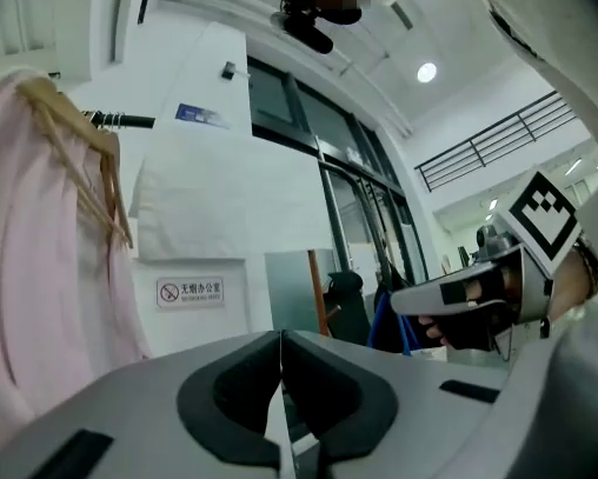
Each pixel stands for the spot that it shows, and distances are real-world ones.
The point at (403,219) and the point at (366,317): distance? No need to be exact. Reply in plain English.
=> It comes to 2.3 metres.
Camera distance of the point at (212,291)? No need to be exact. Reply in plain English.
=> Depth: 0.6 metres.
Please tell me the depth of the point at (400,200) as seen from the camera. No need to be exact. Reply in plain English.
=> 3.0 metres.
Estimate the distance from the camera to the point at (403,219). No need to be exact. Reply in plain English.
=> The camera is 2.9 metres from the point at (403,219).
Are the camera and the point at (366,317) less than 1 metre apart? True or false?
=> False.
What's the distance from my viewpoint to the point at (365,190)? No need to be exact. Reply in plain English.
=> The depth is 2.3 metres.
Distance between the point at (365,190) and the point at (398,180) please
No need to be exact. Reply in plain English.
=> Estimated: 1.7 metres.
